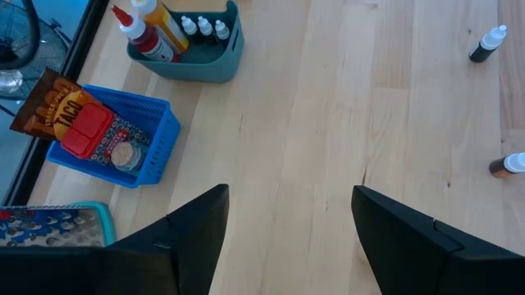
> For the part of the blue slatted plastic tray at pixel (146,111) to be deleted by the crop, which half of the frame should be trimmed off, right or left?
left
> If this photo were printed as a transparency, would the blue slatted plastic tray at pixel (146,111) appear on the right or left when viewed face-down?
right
